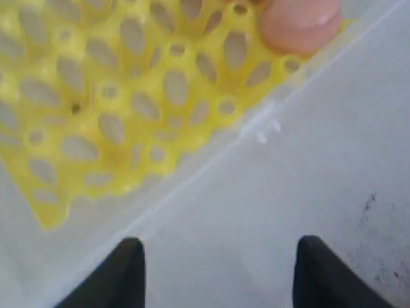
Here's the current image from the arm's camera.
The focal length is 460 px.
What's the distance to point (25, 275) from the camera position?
287 millimeters
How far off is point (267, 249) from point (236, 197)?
38 millimeters
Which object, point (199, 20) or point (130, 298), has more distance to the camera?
point (199, 20)
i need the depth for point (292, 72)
290 millimeters
